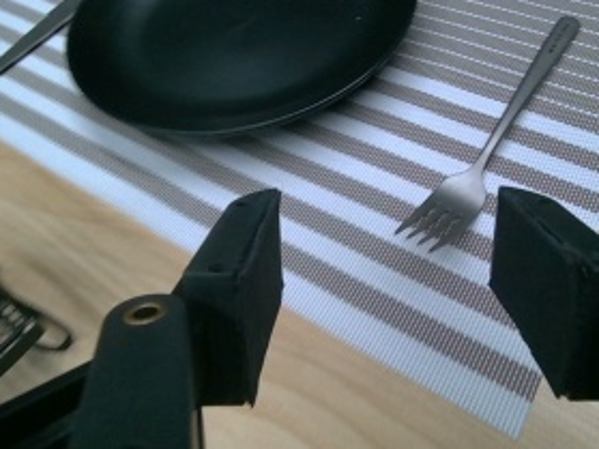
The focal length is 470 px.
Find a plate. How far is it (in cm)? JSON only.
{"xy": [235, 26], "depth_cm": 29.6}
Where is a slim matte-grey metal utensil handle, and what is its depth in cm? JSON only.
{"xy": [563, 33], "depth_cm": 27.0}
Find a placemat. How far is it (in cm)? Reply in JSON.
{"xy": [357, 162], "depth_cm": 24.0}
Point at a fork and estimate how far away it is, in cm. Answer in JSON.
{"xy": [443, 218], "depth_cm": 21.8}
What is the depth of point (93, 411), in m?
0.05
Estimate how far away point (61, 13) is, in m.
0.33
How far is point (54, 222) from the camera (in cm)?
23.9
